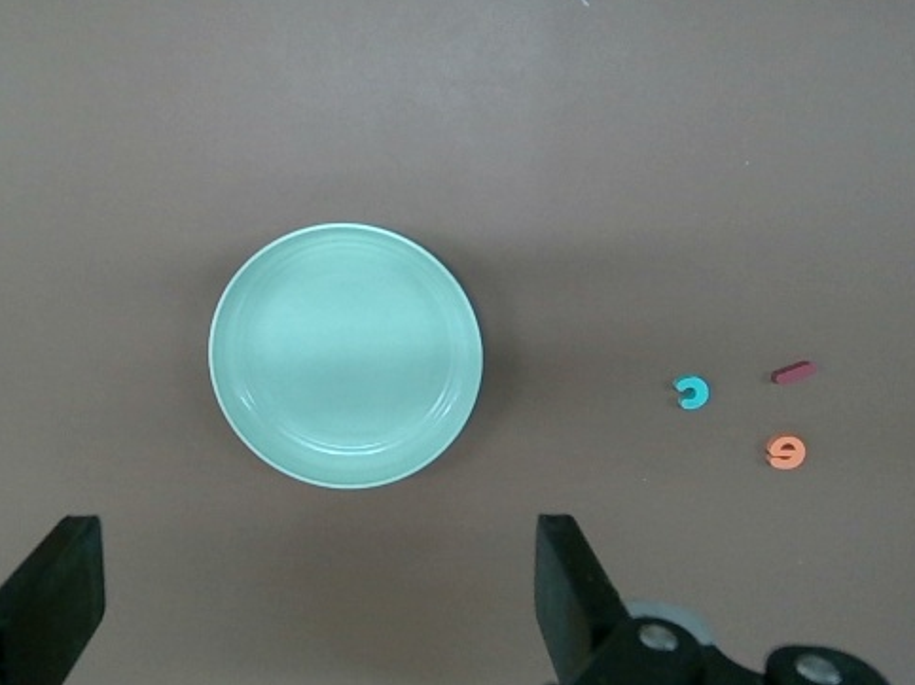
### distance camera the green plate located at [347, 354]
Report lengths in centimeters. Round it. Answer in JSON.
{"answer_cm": 55}

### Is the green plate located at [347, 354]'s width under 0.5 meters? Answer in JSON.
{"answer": true}

